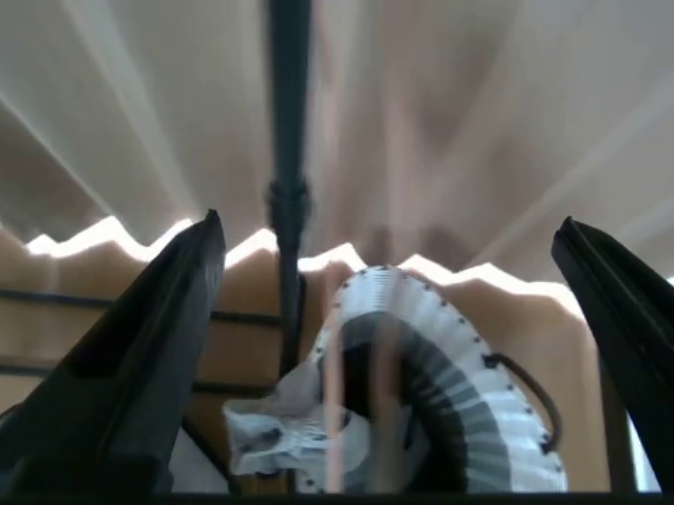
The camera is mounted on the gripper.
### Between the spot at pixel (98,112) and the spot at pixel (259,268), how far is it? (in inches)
20.1 in

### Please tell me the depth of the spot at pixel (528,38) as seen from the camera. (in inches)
18.0 in

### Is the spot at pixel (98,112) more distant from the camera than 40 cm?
Yes

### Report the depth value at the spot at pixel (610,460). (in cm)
101.4 cm

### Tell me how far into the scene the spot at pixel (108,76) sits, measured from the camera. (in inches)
20.7 in

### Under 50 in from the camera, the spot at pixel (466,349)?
Yes

